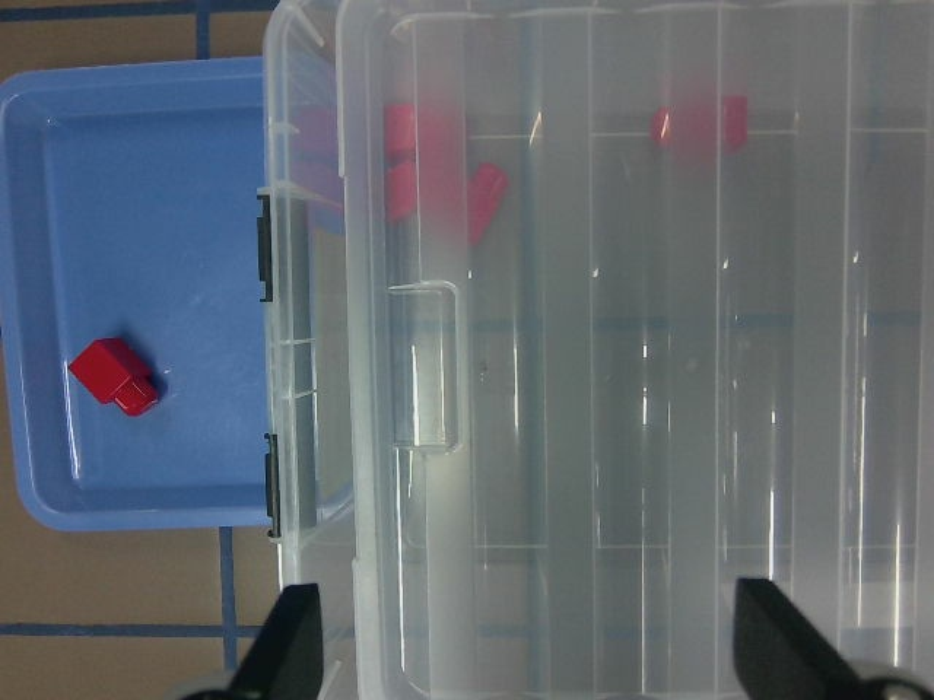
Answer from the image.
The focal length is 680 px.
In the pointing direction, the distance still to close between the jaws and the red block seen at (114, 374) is 319 millimetres.
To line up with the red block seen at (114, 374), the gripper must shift left.
